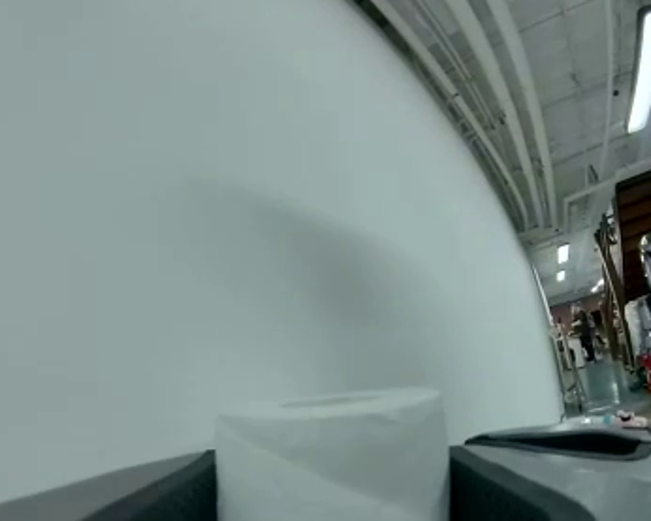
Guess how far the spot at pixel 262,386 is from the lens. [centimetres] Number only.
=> 14.7
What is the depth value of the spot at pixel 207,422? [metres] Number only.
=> 0.119
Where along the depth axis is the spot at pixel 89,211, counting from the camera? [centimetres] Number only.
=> 12.3
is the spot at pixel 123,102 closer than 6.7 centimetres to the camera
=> Nope.
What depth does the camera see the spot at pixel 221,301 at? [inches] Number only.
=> 6.0
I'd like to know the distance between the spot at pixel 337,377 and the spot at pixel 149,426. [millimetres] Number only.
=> 123
